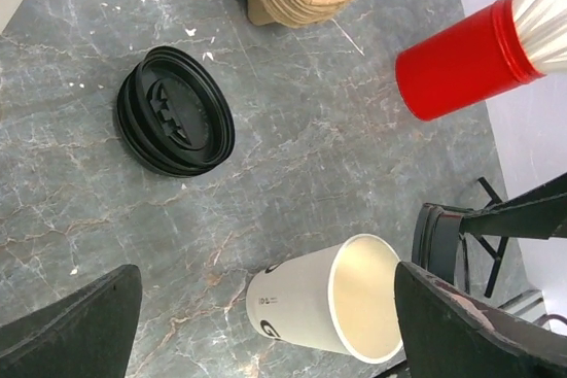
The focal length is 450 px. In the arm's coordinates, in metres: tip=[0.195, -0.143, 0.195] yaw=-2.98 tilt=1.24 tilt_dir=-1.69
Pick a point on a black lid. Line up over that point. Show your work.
Black lid: at (175, 123)
Spot straight below the gripper: (84, 303)
Offset right in the image ≈ 0.039 m
Offset up in the image ≈ 0.126 m
Image right, in the arm's axes = (cos(yaw), sin(yaw)) = (cos(-2.98), sin(-2.98)) = (-0.987, -0.161)
Image up, in the arm's axes = (-sin(yaw), cos(yaw)) = (0.161, -0.987)
Move = offset right × image right + offset up × image up = 0.039 × (-0.987, -0.161) + 0.126 × (0.161, -0.987) = (-0.018, -0.131) m
New position = tip + move = (0.195, -0.143) + (-0.018, -0.131) = (0.177, -0.274) m
Distance to move = √((-0.018)² + (-0.131)²) = 0.132 m
Already lined up (within 0.02 m)? 0.132 ≥ 0.02, so no
